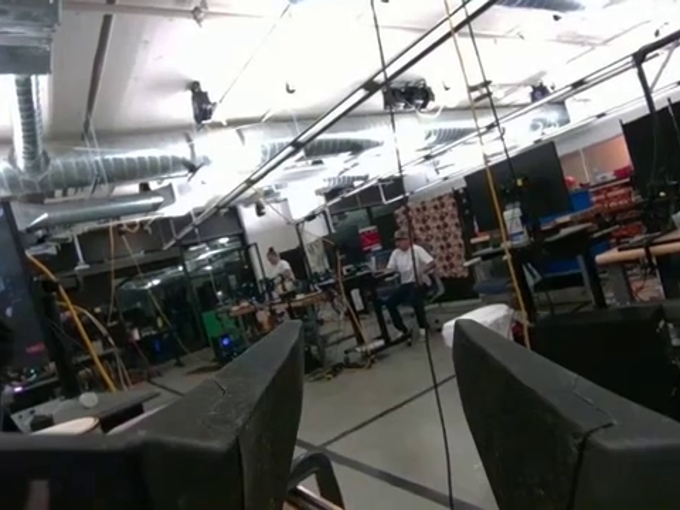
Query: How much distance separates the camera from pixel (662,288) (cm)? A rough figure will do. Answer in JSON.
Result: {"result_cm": 226}
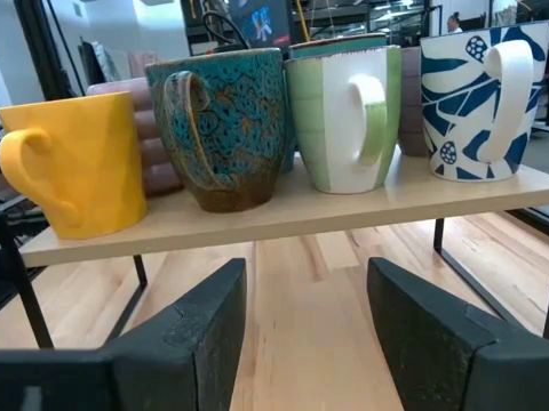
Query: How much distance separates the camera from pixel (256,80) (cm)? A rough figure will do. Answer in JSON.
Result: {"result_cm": 25}
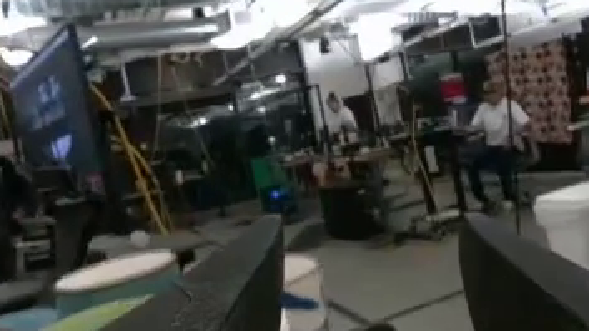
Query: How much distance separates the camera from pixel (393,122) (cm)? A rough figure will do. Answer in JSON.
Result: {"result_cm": 527}
